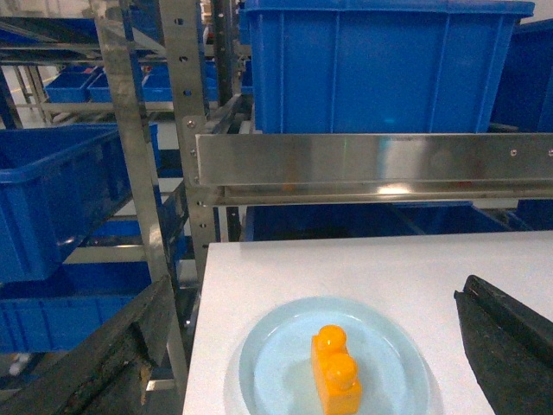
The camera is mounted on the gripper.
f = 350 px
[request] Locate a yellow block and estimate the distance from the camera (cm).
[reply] (335,381), 29.0 centimetres
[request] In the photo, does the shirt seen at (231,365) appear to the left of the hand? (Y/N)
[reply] The camera can't see the shirt from here.
